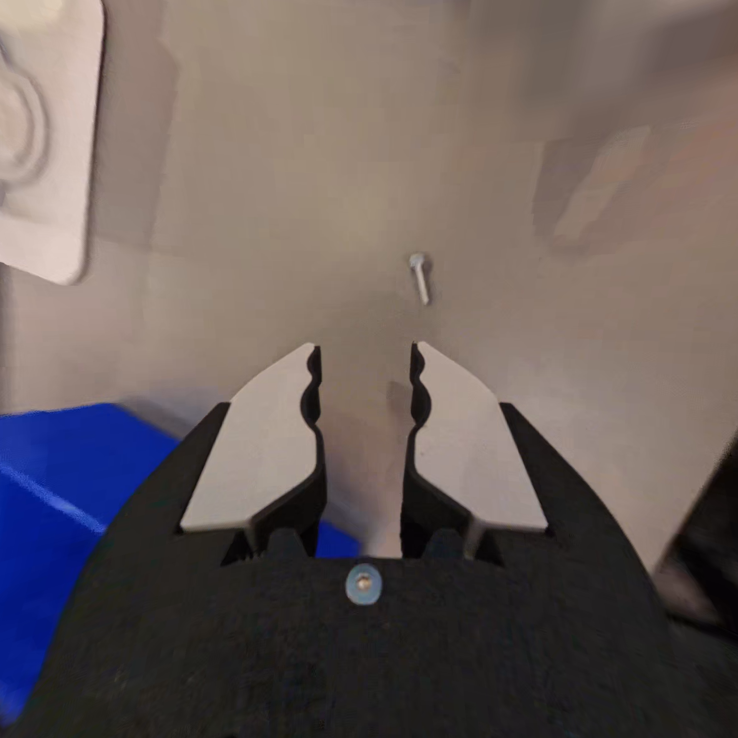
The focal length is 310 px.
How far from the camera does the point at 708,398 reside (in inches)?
7.02

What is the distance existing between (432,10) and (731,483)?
339 millimetres

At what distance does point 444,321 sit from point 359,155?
12.2 cm

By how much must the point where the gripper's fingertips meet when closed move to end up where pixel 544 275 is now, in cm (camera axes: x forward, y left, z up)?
(4.6, -10.8, 4.8)

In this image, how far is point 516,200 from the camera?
187 millimetres

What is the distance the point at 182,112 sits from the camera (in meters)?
0.23

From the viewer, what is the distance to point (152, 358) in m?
0.27

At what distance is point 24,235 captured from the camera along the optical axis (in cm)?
27.7

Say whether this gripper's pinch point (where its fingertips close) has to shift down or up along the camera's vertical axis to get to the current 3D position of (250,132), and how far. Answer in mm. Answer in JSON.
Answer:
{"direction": "up", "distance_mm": 158}

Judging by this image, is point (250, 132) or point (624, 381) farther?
point (250, 132)

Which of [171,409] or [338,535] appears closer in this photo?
[338,535]

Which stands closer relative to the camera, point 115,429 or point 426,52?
point 426,52

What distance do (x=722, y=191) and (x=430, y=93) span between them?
0.553ft

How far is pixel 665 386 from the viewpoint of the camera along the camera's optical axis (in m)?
0.18

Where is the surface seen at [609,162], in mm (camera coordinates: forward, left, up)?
(173, -135, 116)

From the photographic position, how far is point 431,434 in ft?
0.27

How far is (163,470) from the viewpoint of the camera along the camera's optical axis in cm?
7.2

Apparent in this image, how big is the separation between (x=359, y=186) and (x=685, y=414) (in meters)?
0.24

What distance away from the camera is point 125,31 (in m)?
0.23

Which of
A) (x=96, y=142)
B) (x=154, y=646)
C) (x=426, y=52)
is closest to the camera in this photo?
(x=154, y=646)

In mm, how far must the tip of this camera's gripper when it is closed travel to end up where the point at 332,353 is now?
91

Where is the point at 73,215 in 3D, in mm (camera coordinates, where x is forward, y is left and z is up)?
(261, 249, 129)

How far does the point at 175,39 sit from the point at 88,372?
279mm

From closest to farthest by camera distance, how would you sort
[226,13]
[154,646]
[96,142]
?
[154,646], [226,13], [96,142]

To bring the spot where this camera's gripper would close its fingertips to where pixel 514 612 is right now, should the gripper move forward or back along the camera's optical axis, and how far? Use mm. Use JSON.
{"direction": "back", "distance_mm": 97}

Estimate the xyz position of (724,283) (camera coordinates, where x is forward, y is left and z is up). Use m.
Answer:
(0.169, -0.194, 0.047)

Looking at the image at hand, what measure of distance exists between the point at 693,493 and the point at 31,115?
1.797 ft
